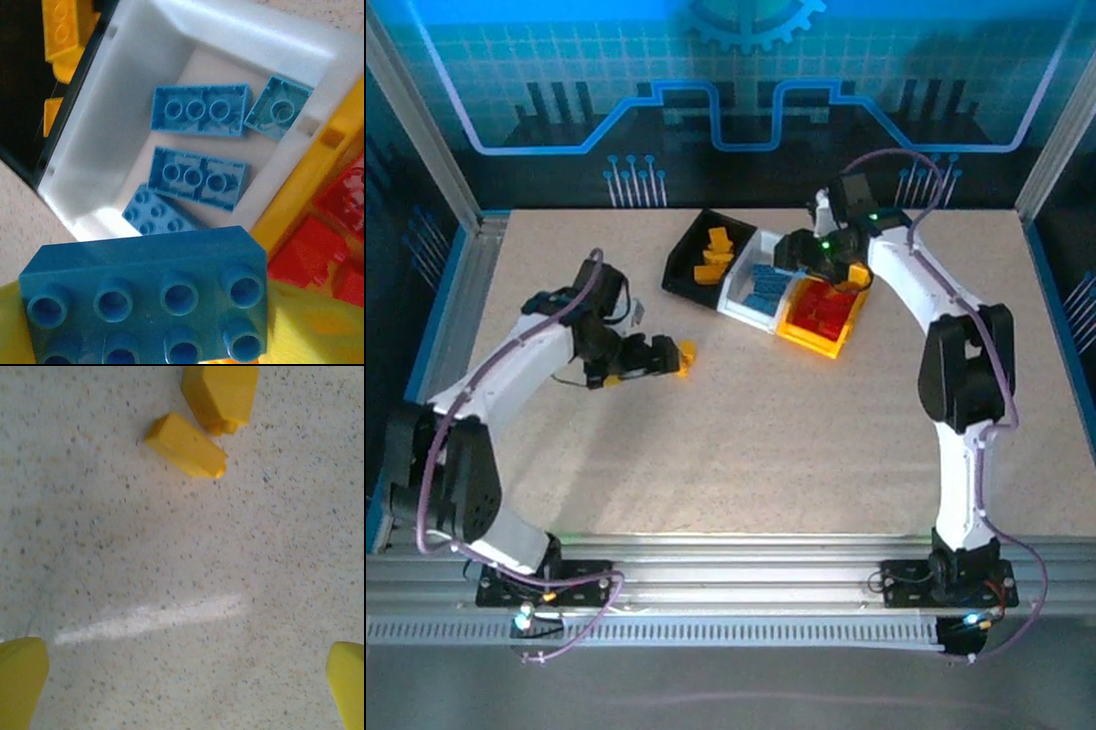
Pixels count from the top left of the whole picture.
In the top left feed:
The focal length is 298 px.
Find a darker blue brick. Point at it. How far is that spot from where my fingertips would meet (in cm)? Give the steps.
Where the fingertips would meet: at (151, 295), depth ≈ 9.3 cm
Darker blue brick: at (145, 303), depth ≈ 7.6 cm
Ahead = object depth − fingertip depth = 7.6 − 9.3 = -1.7 cm
Right of the fingertips ≈ -0.2 cm
Down from the fingertips ≈ -0.4 cm
Total distance = √(ahead² + right² + down²) = √((-1.7)² + (-0.2)² + (-0.4)²) = 1.8 cm
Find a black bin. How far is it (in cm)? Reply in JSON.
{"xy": [2, 84], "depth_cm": 25.0}
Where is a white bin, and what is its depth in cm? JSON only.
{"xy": [123, 75], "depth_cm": 17.7}
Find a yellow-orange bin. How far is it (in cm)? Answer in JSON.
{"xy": [312, 174], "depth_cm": 11.1}
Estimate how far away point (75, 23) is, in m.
0.206
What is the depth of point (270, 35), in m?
0.122
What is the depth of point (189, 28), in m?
0.170
